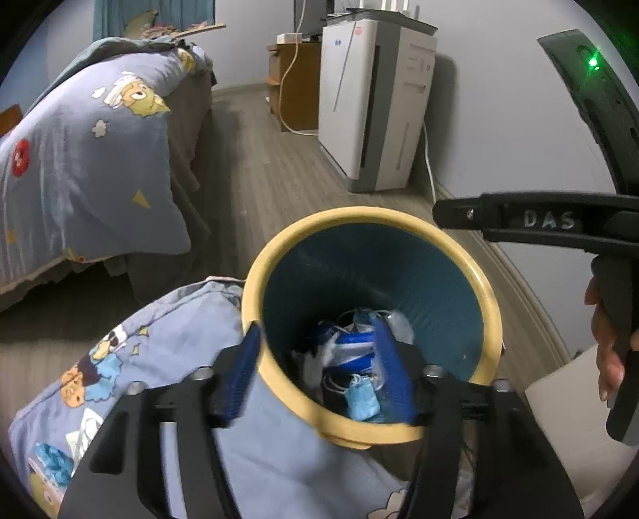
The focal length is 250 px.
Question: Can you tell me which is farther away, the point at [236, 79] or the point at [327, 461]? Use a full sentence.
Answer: Out of the point at [236, 79] and the point at [327, 461], the one further from the camera is the point at [236, 79].

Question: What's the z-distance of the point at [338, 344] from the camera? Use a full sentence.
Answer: The distance from the camera to the point at [338, 344] is 14.0 inches.

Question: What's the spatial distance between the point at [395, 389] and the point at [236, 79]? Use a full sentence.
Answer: The point at [236, 79] lies at a distance from the point at [395, 389] of about 118.9 inches.

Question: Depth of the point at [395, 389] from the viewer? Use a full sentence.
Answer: From the lens, the point at [395, 389] is about 3.0 inches away.

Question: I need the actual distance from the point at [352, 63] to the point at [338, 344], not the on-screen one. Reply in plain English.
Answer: Straight-line distance, the point at [352, 63] to the point at [338, 344]: 27.7 inches.

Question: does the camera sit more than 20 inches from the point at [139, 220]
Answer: Nope.

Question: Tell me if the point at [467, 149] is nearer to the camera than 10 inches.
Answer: Nope.

